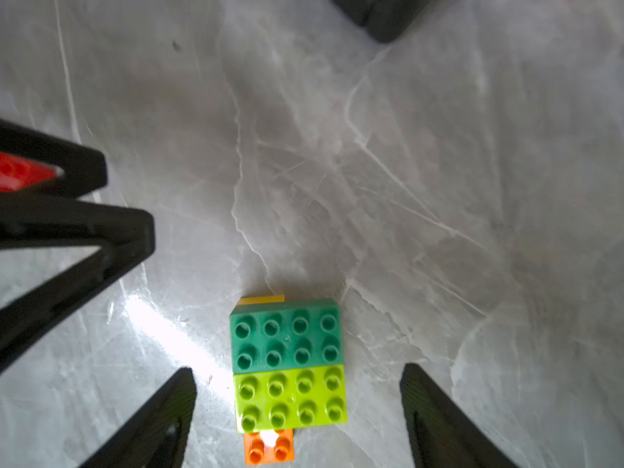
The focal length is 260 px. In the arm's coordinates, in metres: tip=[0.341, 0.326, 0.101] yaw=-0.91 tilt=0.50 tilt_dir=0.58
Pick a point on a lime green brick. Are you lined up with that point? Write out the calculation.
Lime green brick: pixel (289, 399)
Where the gripper would land: (288, 331)
Offset right in the picture ≈ 0.002 m
Offset up in the picture ≈ -0.035 m
Picture right, in the arm's axes = (cos(yaw), sin(yaw)) = (cos(-0.91), sin(-0.91)) = (0.614, -0.790)
Picture up, in the arm's axes = (-sin(yaw), cos(yaw)) = (0.790, 0.614)
Move = offset right · picture right + offset up · picture up = 0.002 · (0.614, -0.790) + (-0.035) · (0.790, 0.614) = (-0.026, -0.023) m
Target = tip + move = (0.341, 0.326) + (-0.026, -0.023) = (0.315, 0.303) m
Length of the move = √((-0.026)² + (-0.023)²) = 0.035 m
Lined up (within 0.02 m)? 0.035 ≥ 0.02, so no
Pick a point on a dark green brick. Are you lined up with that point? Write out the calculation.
Dark green brick: pixel (286, 338)
Where the gripper would land: (288, 331)
Offset right in the picture ≈ -0.002 m
Offset up in the picture ≈ -0.004 m
Picture right, in the arm's axes = (cos(yaw), sin(yaw)) = (cos(-0.91), sin(-0.91)) = (0.614, -0.790)
Picture up, in the arm's axes = (-sin(yaw), cos(yaw)) = (0.790, 0.614)
Move = offset right · picture right + offset up · picture up = -0.002 · (0.614, -0.790) + (-0.004) · (0.790, 0.614) = (-0.004, -0.001) m
Target = tip + move = (0.341, 0.326) + (-0.004, -0.001) = (0.337, 0.325) m
Length of the move = √((-0.004)² + (-0.001)²) = 0.004 m
Lined up (within 0.02 m)? 0.004 < 0.02, so yes
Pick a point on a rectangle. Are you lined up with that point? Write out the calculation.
Rectangle: pixel (289, 365)
Where the gripper would land: (288, 331)
Offset right in the picture ≈ 0.001 m
Offset up in the picture ≈ -0.017 m
Picture right, in the arm's axes = (cos(yaw), sin(yaw)) = (cos(-0.91), sin(-0.91)) = (0.614, -0.790)
Picture up, in the arm's axes = (-sin(yaw), cos(yaw)) = (0.790, 0.614)
Move = offset right · picture right + offset up · picture up = 0.001 · (0.614, -0.790) + (-0.017) · (0.790, 0.614) = (-0.013, -0.011) m
Target = tip + move = (0.341, 0.326) + (-0.013, -0.011) = (0.328, 0.315) m
Length of the move = √((-0.013)² + (-0.011)²) = 0.017 m
Lined up (within 0.02 m)? 0.017 < 0.02, so yes
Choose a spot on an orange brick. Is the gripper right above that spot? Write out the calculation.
Orange brick: pixel (269, 447)
Where the gripper would land: (288, 331)
Offset right in the picture ≈ -0.011 m
Offset up in the picture ≈ -0.071 m
Picture right, in the arm's axes = (cos(yaw), sin(yaw)) = (cos(-0.91), sin(-0.91)) = (0.614, -0.790)
Picture up, in the arm's axes = (-sin(yaw), cos(yaw)) = (0.790, 0.614)
Move = offset right · picture right + offset up · picture up = -0.011 · (0.614, -0.790) + (-0.071) · (0.790, 0.614) = (-0.063, -0.035) m
Target = tip + move = (0.341, 0.326) + (-0.063, -0.035) = (0.278, 0.291) m
Length of the move = √((-0.063)² + (-0.035)²) = 0.072 m
Lined up (within 0.02 m)? 0.072 ≥ 0.02, so no
